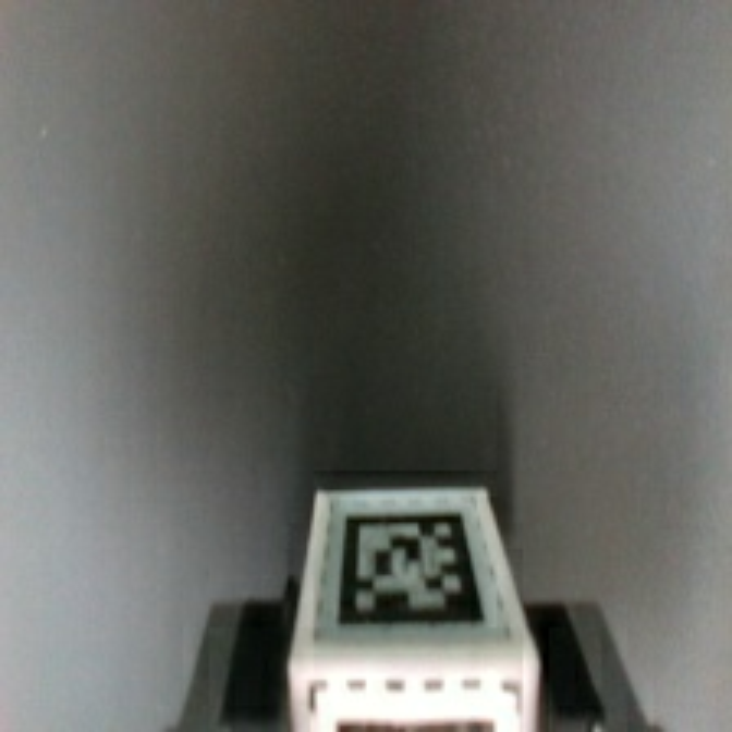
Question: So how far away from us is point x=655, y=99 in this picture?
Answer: 8.2cm

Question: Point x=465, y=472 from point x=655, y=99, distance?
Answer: 4.6cm

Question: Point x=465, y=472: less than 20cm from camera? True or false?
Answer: true

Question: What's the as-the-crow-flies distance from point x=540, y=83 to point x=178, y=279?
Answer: 6.2cm

